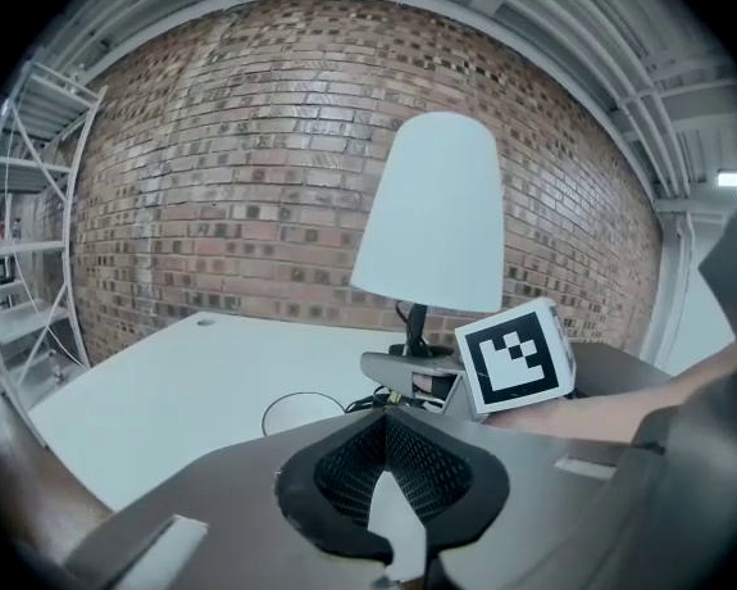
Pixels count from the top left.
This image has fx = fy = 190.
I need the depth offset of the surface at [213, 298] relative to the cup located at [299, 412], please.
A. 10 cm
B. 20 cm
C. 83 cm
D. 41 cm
D
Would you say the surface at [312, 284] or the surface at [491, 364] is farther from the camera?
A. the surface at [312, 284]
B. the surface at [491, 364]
A
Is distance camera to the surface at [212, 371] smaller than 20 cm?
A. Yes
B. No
B
